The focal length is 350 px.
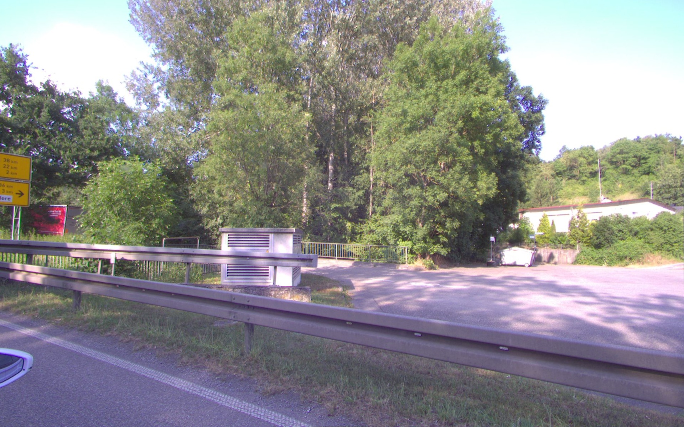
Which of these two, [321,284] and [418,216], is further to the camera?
[418,216]

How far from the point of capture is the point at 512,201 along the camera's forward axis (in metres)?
26.3

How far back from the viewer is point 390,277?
16.3 meters

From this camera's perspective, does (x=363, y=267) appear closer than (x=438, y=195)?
No

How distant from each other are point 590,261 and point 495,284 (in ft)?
104

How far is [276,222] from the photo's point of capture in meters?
13.6

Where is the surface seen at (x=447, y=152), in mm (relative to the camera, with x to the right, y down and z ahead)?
(5656, -3481, 18789)

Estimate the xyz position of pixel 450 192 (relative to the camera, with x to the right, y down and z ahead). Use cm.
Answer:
(614, -151, 1984)

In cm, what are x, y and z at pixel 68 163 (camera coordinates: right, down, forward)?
(-1591, -313, 2032)

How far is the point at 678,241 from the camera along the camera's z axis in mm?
35238

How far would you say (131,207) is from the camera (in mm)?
15174

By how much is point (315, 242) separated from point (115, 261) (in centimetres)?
1910

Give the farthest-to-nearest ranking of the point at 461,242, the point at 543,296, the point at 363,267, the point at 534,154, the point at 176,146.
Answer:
1. the point at 176,146
2. the point at 534,154
3. the point at 461,242
4. the point at 363,267
5. the point at 543,296

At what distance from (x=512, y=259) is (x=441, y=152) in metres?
11.3

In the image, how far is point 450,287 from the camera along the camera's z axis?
13662 millimetres

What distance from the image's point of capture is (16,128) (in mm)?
19064

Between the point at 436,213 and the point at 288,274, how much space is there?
1352cm

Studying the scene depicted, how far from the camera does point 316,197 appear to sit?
1256 centimetres

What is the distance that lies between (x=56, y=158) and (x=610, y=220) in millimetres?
50708

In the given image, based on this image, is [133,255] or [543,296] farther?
[543,296]

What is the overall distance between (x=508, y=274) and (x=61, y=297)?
19.0 m

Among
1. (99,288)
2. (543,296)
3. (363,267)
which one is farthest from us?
(363,267)

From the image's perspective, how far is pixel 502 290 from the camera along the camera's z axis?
42.4 ft
